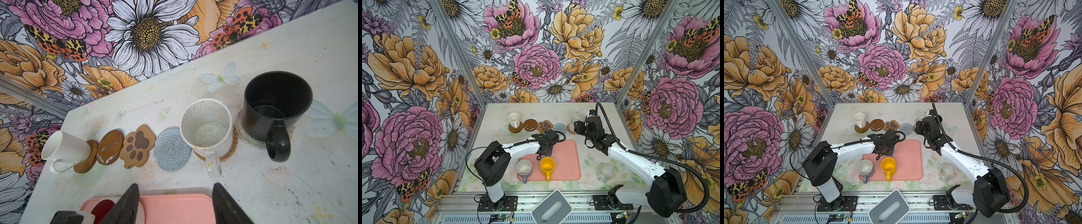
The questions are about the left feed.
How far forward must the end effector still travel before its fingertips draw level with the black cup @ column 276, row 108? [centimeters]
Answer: Around 17 cm.
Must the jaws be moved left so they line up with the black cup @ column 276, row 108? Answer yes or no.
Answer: No.
